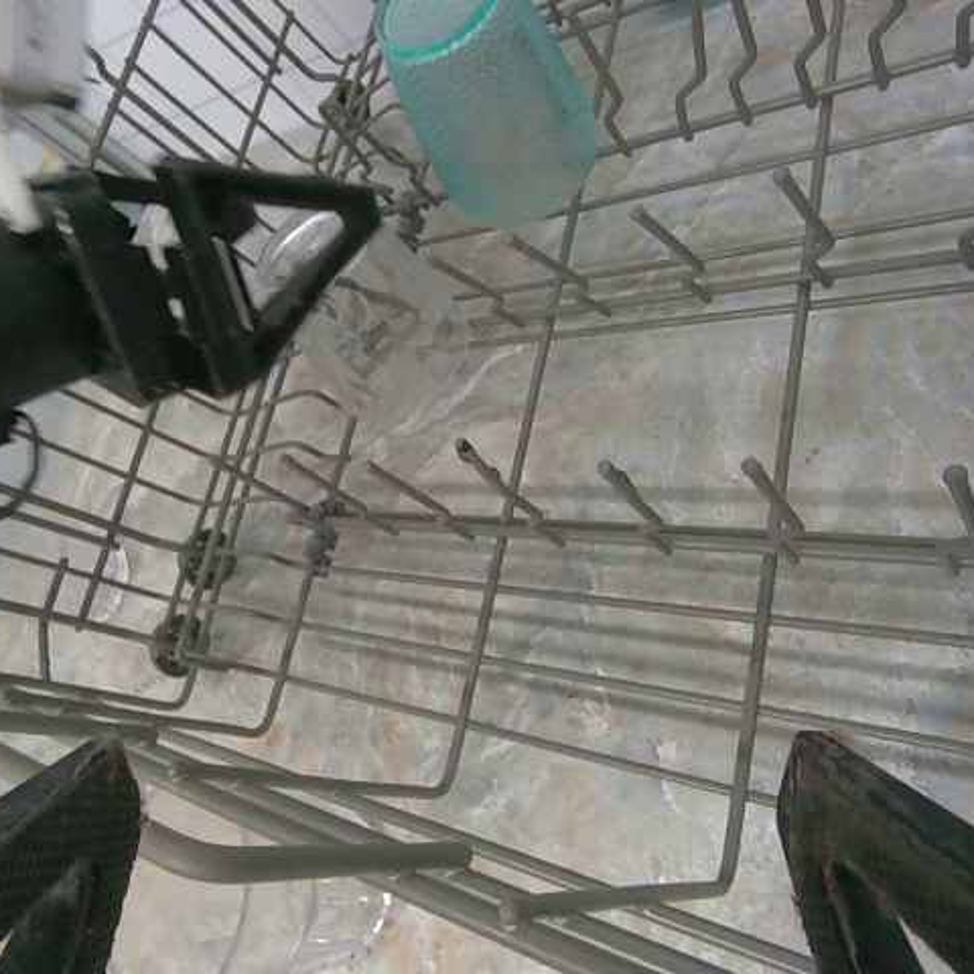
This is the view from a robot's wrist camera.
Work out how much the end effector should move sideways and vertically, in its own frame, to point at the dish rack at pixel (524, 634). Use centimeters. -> Right 3.2 cm / down 13.6 cm
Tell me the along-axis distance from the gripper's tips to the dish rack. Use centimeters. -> 21.5 cm
